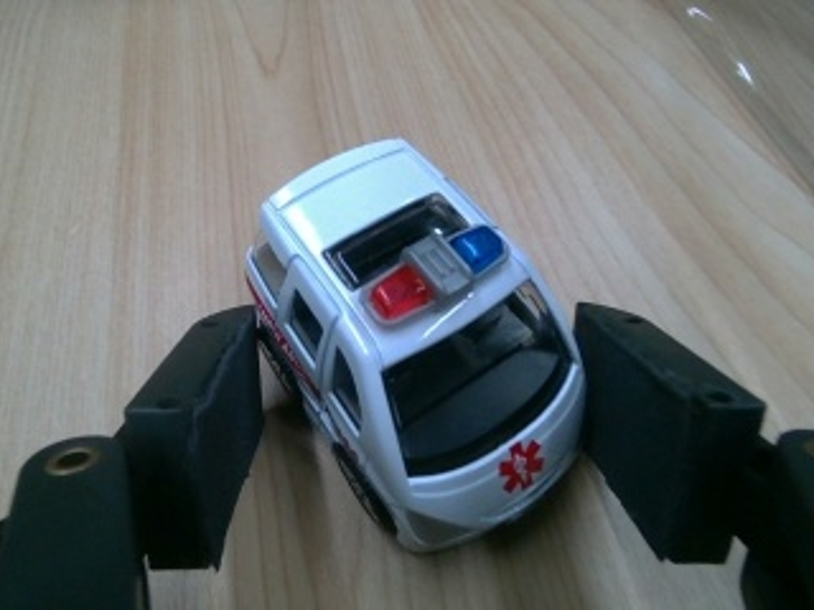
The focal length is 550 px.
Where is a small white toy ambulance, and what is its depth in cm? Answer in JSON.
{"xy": [418, 344], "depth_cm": 8.2}
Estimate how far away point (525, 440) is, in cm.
8.5
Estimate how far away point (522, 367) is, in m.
0.083
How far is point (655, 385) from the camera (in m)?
0.071
